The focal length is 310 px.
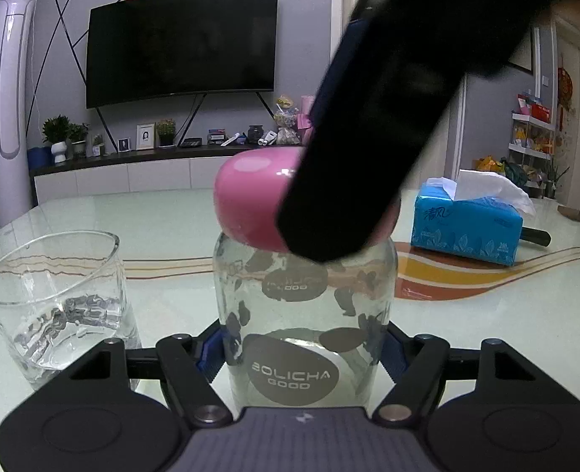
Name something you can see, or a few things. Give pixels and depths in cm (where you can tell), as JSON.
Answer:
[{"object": "table", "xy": [511, 327], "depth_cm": 18.6}, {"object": "glass bottle", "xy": [305, 318]}]

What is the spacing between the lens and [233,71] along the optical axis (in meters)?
1.792

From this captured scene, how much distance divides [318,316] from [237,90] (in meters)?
2.043

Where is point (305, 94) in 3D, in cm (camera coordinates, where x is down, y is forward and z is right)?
(-96.9, 200.0, 9.6)

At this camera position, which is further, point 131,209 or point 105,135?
point 105,135

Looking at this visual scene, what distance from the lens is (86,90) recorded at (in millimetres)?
1782

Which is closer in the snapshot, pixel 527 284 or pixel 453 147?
pixel 527 284

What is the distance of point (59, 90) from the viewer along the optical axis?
173.8 cm

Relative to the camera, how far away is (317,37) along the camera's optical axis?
1853mm

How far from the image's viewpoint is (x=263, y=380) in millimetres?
95

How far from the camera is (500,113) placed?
2386 millimetres

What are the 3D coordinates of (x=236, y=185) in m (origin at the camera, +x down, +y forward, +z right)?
(-0.013, 0.077, -0.013)

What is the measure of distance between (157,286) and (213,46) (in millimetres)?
1970

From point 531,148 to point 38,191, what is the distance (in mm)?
4466

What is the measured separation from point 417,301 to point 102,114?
2.400 metres

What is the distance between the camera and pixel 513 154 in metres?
2.551

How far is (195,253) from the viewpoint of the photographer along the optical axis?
306 mm

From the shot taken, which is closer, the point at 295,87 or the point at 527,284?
the point at 527,284
